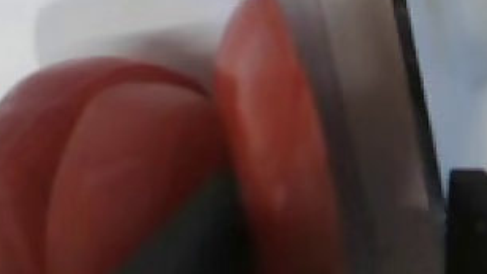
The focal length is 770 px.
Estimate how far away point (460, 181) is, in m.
0.112
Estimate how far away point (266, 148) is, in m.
0.108
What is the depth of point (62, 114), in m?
0.129
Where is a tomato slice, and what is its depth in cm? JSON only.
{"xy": [264, 95], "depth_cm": 10.9}
